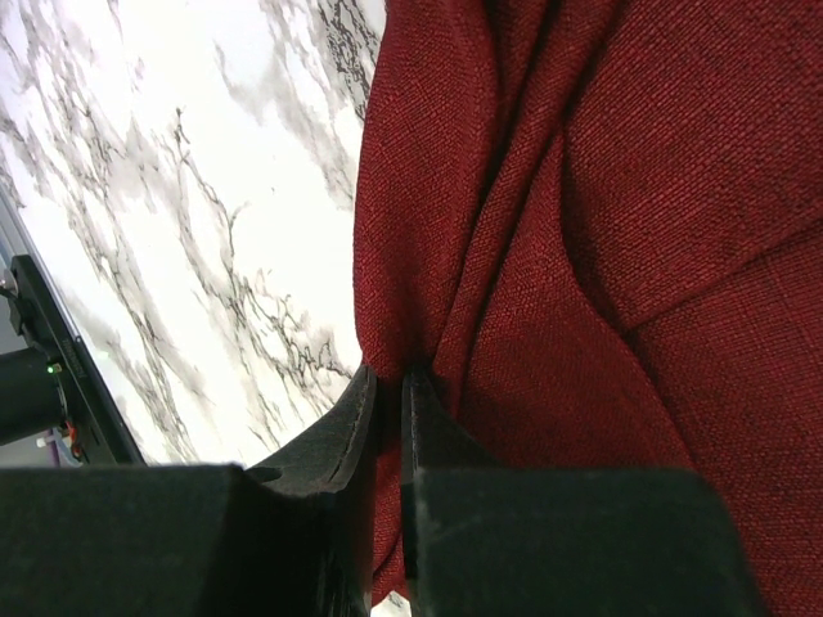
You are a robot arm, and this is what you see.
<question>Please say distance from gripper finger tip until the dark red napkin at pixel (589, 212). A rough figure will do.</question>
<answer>Approx. 7 cm.</answer>
